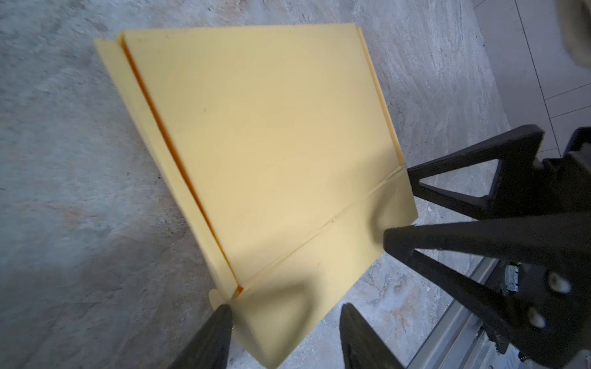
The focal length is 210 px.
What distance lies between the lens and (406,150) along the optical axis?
0.240 m

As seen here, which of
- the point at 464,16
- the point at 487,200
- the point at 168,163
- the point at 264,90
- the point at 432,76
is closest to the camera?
the point at 168,163

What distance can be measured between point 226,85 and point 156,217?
7.4 centimetres

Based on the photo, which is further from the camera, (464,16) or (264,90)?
(464,16)

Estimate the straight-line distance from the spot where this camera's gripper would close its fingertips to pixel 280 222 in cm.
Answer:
3.9

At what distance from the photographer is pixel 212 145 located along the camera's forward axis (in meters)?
0.086

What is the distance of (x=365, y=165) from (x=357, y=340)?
9.6cm

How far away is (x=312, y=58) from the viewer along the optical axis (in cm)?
12.1

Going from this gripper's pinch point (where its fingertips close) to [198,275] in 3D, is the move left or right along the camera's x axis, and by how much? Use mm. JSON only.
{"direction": "left", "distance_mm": 49}

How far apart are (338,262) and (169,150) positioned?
98 mm

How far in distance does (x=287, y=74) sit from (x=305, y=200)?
64mm

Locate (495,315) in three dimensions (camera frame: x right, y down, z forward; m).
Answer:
(0.102, 0.054, 0.100)

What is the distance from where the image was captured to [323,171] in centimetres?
11.6

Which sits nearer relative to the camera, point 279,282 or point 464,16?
point 279,282

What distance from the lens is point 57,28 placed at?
10.3 cm

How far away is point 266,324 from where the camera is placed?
0.092 metres

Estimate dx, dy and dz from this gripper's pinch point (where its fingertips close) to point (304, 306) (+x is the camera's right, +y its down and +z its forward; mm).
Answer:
(10, 1, 9)

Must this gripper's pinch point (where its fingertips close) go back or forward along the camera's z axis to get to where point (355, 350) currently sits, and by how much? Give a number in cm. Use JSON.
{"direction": "back", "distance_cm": 2.0}

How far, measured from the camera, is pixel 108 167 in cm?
10.5

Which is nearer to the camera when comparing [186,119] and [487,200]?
[186,119]

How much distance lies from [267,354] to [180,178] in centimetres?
8.0

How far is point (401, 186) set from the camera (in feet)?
0.509

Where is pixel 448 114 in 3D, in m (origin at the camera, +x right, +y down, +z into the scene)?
(0.245, -0.115, 0.308)

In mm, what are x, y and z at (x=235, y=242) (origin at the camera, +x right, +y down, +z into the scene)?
(-21, 18, 86)

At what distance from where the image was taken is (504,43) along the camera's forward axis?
45.7cm

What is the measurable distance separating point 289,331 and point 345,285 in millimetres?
40

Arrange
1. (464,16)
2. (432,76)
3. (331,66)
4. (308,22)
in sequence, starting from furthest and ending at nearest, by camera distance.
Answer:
(464,16), (432,76), (308,22), (331,66)
